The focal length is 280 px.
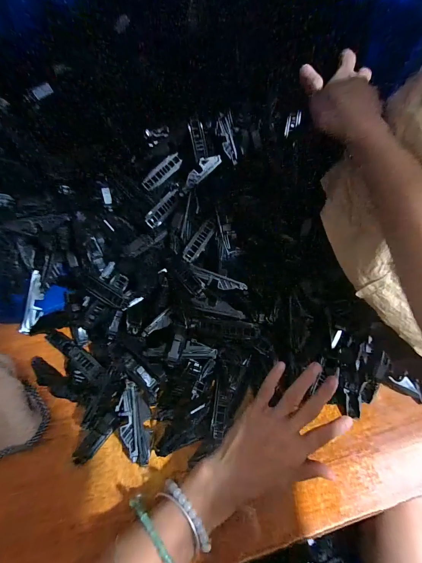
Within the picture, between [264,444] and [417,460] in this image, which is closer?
[264,444]

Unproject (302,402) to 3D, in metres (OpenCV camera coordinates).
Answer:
(0.099, 0.130, 0.297)

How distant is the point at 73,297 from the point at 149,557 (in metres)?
0.29

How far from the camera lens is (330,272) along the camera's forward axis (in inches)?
13.75

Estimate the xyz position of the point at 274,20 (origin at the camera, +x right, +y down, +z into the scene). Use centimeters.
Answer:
(8.5, -35.1, 37.1)

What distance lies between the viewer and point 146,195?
0.39 meters

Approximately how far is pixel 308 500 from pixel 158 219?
369mm

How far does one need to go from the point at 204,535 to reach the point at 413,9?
592mm

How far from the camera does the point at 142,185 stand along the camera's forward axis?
0.39m

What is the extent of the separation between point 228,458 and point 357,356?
199mm

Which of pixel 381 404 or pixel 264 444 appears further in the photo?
pixel 381 404

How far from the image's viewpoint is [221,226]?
1.253 ft

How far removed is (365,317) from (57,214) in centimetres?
42.6

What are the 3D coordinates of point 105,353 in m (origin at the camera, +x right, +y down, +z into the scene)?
(-0.129, 0.088, 0.337)

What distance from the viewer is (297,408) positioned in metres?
0.29

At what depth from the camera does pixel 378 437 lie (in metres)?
0.33

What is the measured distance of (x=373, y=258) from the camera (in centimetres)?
29.6

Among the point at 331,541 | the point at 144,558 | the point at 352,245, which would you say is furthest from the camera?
the point at 331,541

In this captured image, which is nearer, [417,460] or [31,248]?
[417,460]

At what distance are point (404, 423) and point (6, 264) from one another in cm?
54.7

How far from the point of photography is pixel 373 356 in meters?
0.34

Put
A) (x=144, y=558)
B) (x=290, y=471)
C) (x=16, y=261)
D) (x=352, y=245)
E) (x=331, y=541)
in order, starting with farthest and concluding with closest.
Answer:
1. (x=331, y=541)
2. (x=16, y=261)
3. (x=352, y=245)
4. (x=290, y=471)
5. (x=144, y=558)

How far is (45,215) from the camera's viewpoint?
0.37m
